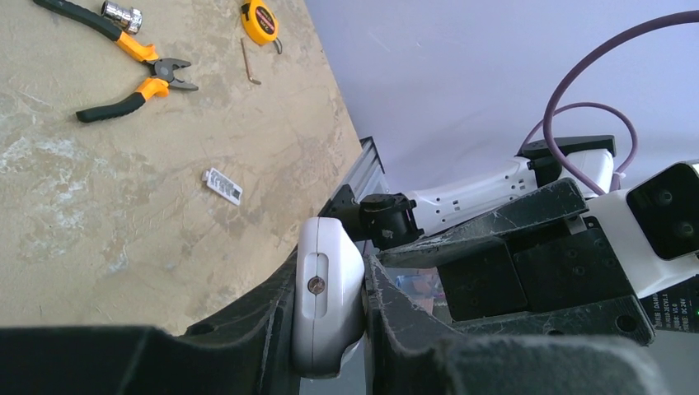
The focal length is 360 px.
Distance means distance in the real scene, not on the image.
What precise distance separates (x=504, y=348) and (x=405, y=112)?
78.3 centimetres

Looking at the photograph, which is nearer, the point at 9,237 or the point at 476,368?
the point at 476,368

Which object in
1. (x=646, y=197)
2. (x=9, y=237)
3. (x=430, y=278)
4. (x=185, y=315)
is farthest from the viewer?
(x=430, y=278)

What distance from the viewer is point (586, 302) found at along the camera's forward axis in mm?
187

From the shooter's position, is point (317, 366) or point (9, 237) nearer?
point (317, 366)

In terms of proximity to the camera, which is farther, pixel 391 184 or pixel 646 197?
pixel 391 184

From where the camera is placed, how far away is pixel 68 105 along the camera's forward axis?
0.281 meters

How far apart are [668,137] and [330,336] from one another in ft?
2.859

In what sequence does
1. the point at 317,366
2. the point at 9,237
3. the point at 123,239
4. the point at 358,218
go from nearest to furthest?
the point at 317,366, the point at 9,237, the point at 123,239, the point at 358,218

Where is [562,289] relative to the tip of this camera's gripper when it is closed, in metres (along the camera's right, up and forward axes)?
(0.123, -0.025, 0.047)

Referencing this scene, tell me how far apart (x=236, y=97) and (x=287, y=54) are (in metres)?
0.169

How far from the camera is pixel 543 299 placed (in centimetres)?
19.8

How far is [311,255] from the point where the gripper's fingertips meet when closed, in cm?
4.3

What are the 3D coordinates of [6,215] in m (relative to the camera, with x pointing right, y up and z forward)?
(-0.236, -0.010, 0.237)

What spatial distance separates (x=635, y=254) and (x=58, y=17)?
445 mm

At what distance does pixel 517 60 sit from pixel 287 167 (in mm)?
477

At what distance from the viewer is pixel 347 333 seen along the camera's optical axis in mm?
101

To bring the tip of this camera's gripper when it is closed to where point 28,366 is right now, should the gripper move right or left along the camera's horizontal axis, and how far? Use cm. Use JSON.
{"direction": "left", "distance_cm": 2.1}

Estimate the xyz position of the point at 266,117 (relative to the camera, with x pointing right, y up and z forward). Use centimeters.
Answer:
(-12.7, 11.9, 50.6)

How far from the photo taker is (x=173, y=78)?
0.363 meters

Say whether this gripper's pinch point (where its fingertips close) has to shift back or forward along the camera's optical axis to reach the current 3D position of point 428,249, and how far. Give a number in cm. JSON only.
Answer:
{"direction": "forward", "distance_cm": 3.7}

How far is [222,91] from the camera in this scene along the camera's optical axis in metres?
0.436

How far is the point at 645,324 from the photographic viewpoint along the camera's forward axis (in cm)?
16.5

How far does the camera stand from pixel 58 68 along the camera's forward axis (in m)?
0.280

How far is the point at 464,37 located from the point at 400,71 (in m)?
0.138

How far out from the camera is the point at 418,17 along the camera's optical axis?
2.197 feet

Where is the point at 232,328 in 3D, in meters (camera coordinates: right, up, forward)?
(-0.025, -0.026, 0.072)
